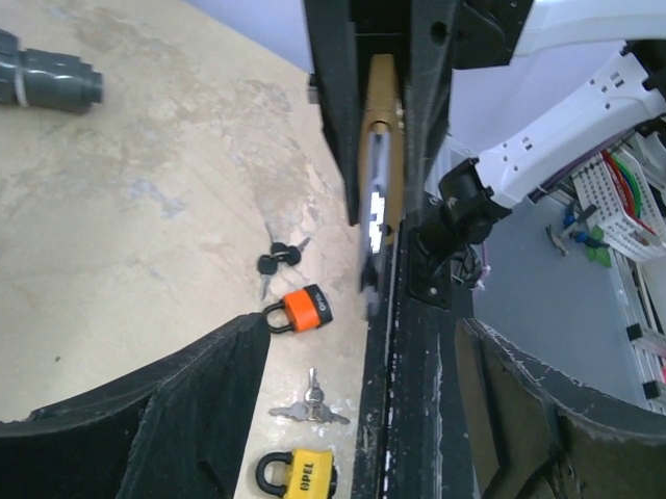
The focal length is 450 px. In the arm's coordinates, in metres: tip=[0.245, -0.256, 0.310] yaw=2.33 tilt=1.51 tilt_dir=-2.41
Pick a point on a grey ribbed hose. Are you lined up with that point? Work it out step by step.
Grey ribbed hose: pixel (28, 77)
Where the gripper would land, going straight down: (183, 482)
Offset right in the picture ≈ -0.231 m
Offset up in the picture ≈ 0.302 m
Picture right, in the arm's axes = (cos(yaw), sin(yaw)) = (cos(2.33), sin(2.33)) = (-0.688, 0.725)
Picture up, in the arm's axes = (-sin(yaw), cos(yaw)) = (-0.725, -0.688)
Move = offset right × picture right + offset up × picture up = -0.231 × (-0.688, 0.725) + 0.302 × (-0.725, -0.688) = (-0.060, -0.375) m
Goal = tip + move = (0.245, -0.256) + (-0.060, -0.375) = (0.185, -0.631) m
Length of the move = √((-0.060)² + (-0.375)²) = 0.380 m
Lined up (within 0.02 m)? 0.380 ≥ 0.02, so no
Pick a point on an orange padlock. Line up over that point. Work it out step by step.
Orange padlock: pixel (304, 306)
Where the gripper would land, going straight down: (183, 482)
Offset right in the picture ≈ 0.073 m
Offset up in the picture ≈ 0.172 m
Picture right, in the arm's axes = (cos(yaw), sin(yaw)) = (cos(2.33), sin(2.33)) = (-0.688, 0.725)
Picture up, in the arm's axes = (-sin(yaw), cos(yaw)) = (-0.725, -0.688)
Move = offset right × picture right + offset up × picture up = 0.073 × (-0.688, 0.725) + 0.172 × (-0.725, -0.688) = (-0.175, -0.065) m
Goal = tip + move = (0.245, -0.256) + (-0.175, -0.065) = (0.070, -0.321) m
Length of the move = √((-0.175)² + (-0.065)²) = 0.187 m
Already lined up (within 0.02 m)? 0.187 ≥ 0.02, so no
